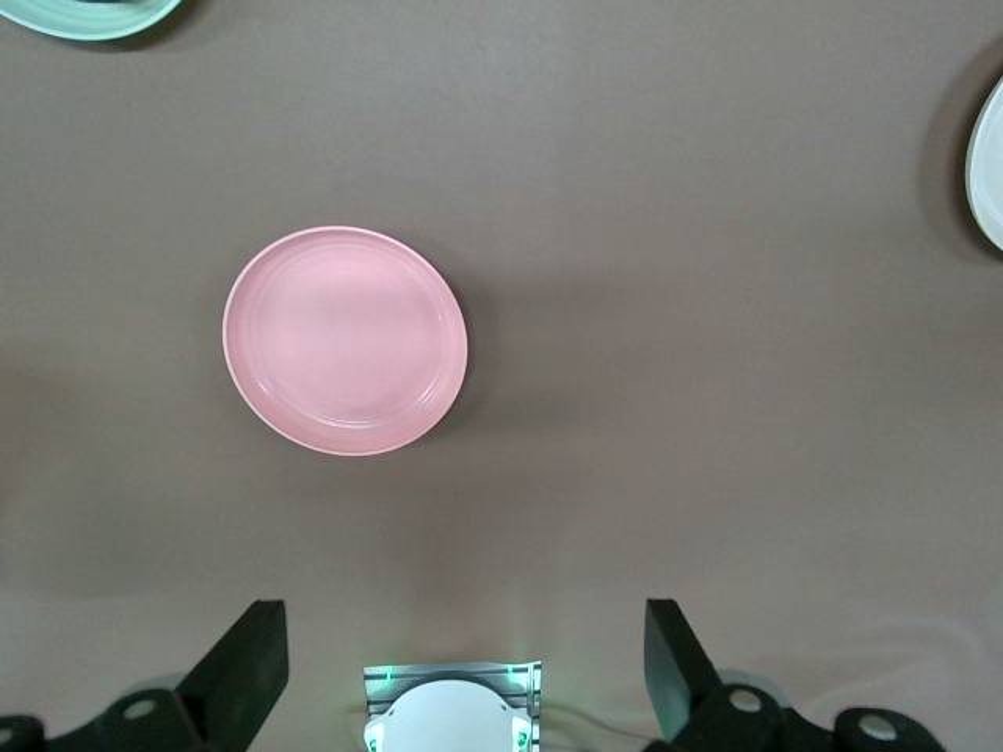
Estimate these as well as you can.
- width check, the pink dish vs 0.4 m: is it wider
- No
